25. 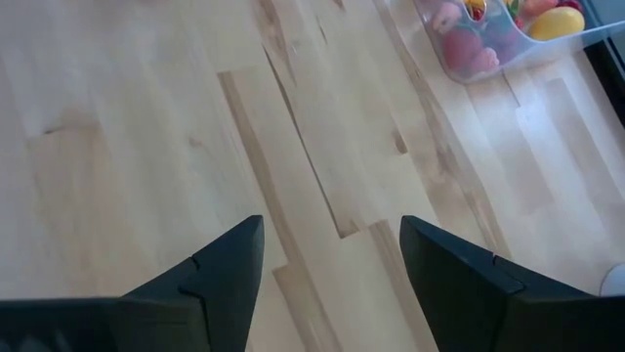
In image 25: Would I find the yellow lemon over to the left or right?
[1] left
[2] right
[2]
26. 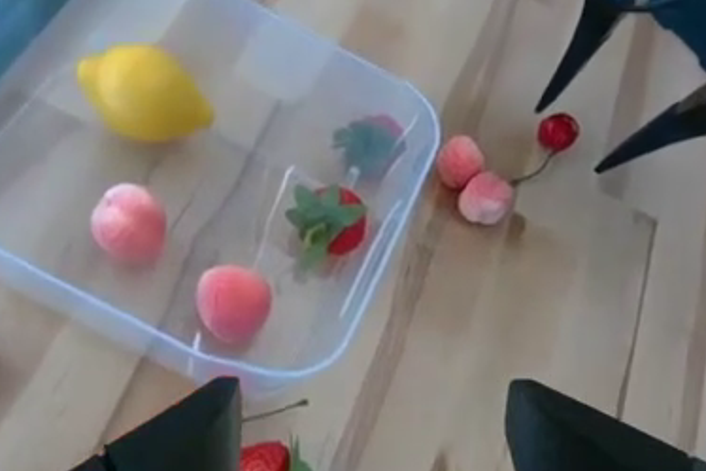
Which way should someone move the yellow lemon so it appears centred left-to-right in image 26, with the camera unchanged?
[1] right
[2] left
[1]
